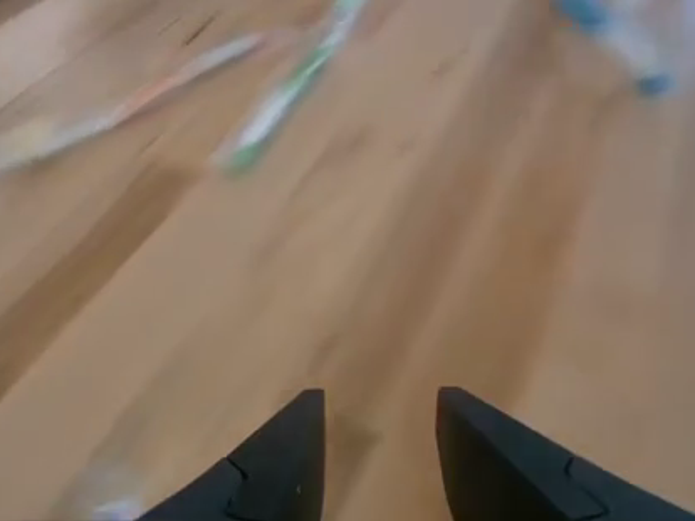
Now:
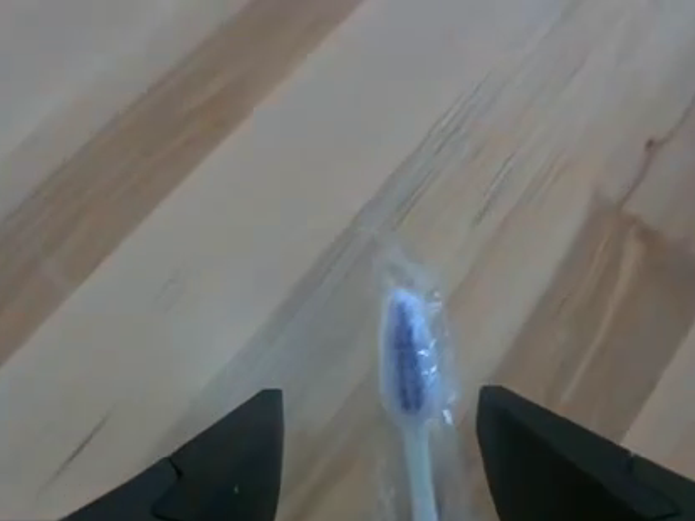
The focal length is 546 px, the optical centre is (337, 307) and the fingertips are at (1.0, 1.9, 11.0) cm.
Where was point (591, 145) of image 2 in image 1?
[281, 351]
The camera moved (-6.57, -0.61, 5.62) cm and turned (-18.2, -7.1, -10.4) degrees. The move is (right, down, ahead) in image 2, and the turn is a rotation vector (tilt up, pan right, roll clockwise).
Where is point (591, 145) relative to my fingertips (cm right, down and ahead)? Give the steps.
Match in image 1: (281, 351)
Lens distortion: small
Corrected for the turn = (281, 351) rotated by (18.2, 7.1, 10.4) degrees = (357, 171)
Disparity in x = 357 − 591 = -234 px
Pixels from centre = 357 − 337 = 20 px
Depth = (focal length × move right − pixels from centre × move ahead) ÷ disparity = (546 × (-6.57) − 20 × 5.62) ÷ (-234) = (-3587.22 − 112.4) ÷ (-234) = -3699.62 ÷ (-234) = 15.8 cm
Right of the camera = (x − centre x) × depth ÷ focal length = (591 − 337) × 15.8 ÷ 546 = 7.4 cm
Down from the camera = (y − centre y) × depth ÷ focal length = (145 − 307) × 15.8 ÷ 546 = -4.7 cm
From the fingertips = (right, down, depth) − fingertips = (7.4, -4.7, 15.8) − (1.0, 1.9, 11.0) = (6.4, -6.6, 4.8) cm
Between the fingers? no
